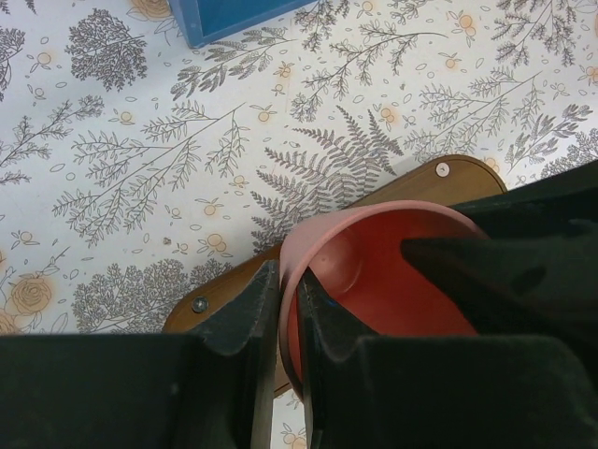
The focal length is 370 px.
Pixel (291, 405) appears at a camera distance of 304 mm.
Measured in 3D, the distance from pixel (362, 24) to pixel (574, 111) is 223 mm.
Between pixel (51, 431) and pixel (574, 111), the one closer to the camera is pixel (51, 431).
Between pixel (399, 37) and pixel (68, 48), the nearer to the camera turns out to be pixel (68, 48).
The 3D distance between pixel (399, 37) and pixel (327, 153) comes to 123 mm.
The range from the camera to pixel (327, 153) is 309 mm.
